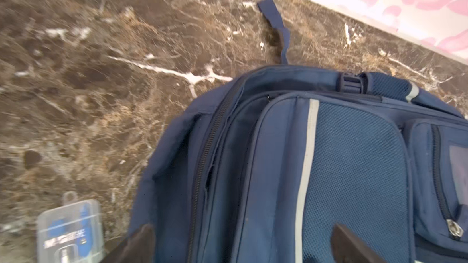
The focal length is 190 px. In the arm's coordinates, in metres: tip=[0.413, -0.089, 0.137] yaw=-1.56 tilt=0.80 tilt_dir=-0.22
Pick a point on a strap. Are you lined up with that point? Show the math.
Strap: at (266, 5)
Going straight down, the gripper lands at: (221, 219)
Error right in the picture ≈ 0.074 m
Error up in the picture ≈ 0.283 m
Picture right, in the arm's axes = (cos(yaw), sin(yaw)) = (cos(-1.56), sin(-1.56)) = (0.011, -1.000)
Picture up, in the arm's axes = (-sin(yaw), cos(yaw)) = (1.000, 0.011)
Move = error right × picture right + error up × picture up = 0.074 × (0.011, -1.000) + 0.283 × (1.000, 0.011) = (0.284, -0.071) m
Target = tip + move = (0.413, -0.089) + (0.284, -0.071) = (0.697, -0.160) m
Distance to move = √(0.284² + (-0.071)²) = 0.293 m
Lined up (within 0.02 m)? 0.293 ≥ 0.02, so no
